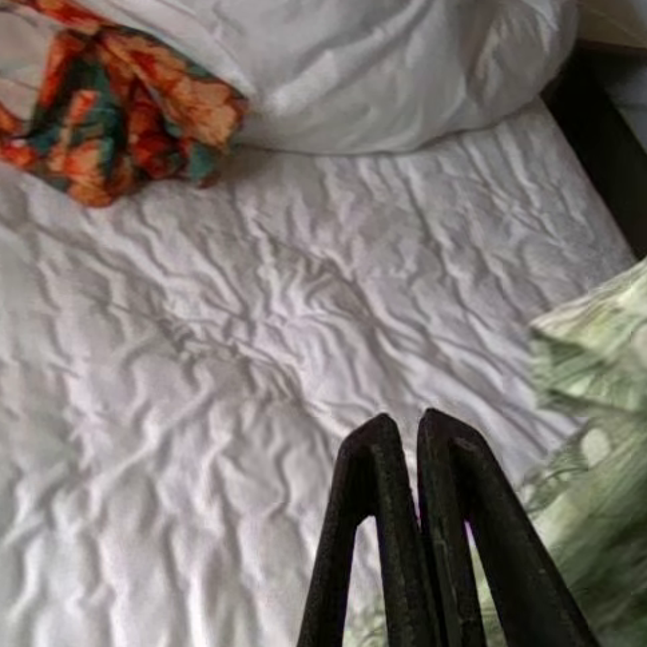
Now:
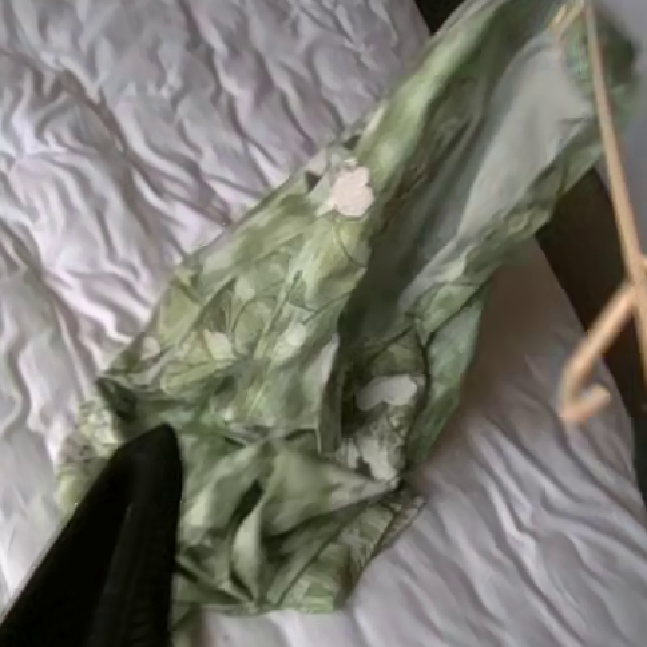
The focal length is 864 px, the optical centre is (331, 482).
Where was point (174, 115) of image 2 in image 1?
[409, 291]
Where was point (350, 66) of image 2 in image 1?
[553, 257]
